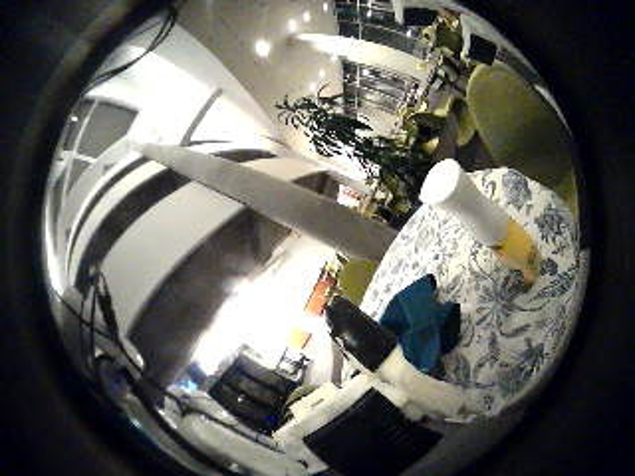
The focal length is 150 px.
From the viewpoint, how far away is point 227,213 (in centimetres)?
190.3

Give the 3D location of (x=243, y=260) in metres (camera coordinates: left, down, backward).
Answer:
(1.381, 0.495, -2.662)

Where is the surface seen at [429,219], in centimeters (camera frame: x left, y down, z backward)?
(-44.9, -6.1, -51.6)

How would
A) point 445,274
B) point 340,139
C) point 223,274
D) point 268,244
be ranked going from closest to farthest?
point 445,274 < point 340,139 < point 223,274 < point 268,244

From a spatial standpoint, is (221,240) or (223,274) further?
(223,274)

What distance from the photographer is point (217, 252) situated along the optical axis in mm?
1881

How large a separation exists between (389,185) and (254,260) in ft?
9.706

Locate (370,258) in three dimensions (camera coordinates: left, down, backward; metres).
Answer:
(-0.661, 0.301, -1.809)

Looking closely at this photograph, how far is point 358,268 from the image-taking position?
1516 millimetres

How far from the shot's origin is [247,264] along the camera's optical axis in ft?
9.435

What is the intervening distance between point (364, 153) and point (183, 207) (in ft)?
8.734

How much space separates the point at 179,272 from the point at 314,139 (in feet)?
7.929

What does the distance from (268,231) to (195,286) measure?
172.5 centimetres

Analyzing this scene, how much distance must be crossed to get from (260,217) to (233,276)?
124.2 cm

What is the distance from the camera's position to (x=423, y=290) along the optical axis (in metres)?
0.285

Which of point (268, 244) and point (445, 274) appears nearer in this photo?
point (445, 274)

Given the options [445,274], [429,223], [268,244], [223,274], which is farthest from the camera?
[268,244]

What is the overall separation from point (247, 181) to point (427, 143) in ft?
11.186

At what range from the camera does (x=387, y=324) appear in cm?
31.0

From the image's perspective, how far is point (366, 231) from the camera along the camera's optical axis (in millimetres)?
1820

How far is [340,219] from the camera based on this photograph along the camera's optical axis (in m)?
1.861

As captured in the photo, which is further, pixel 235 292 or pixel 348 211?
pixel 235 292

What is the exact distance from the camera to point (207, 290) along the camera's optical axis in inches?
77.32
